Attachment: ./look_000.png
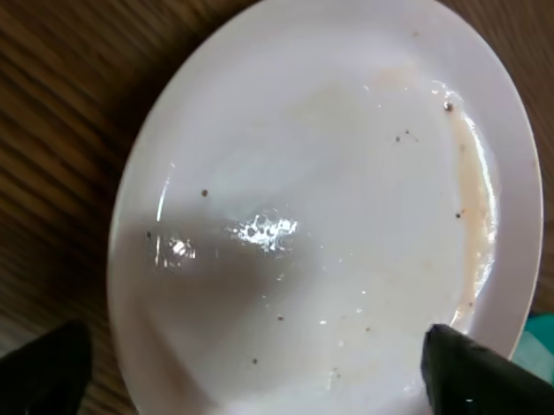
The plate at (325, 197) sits 14.2 cm from the camera.
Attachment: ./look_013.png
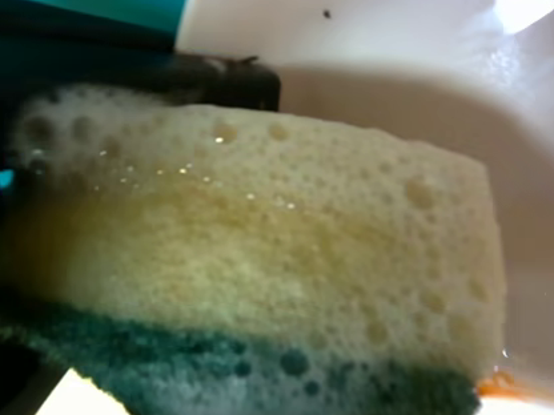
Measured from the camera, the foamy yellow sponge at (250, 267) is 5.5 cm away.
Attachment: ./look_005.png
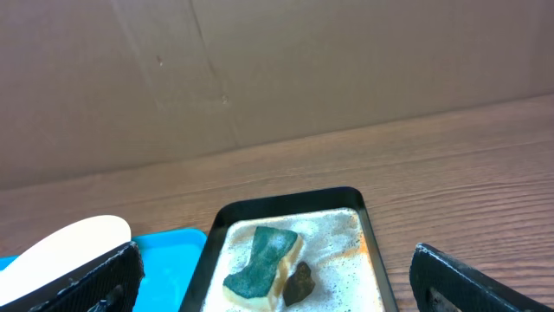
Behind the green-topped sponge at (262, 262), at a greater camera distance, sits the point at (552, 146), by 11.0 cm.
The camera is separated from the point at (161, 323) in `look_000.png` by 12.2 cm.
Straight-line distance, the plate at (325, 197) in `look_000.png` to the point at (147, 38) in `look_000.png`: 8.2 cm.
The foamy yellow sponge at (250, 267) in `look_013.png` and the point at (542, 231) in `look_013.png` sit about 5.0 cm from each other.
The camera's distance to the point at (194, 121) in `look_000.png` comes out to 11.5 cm.
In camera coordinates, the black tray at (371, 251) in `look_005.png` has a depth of 29.4 cm.
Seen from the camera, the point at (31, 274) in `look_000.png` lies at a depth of 11.1 cm.
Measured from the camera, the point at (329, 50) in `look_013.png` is 7.6 cm away.
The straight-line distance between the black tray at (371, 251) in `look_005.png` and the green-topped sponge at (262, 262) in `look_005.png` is 11.4 cm.
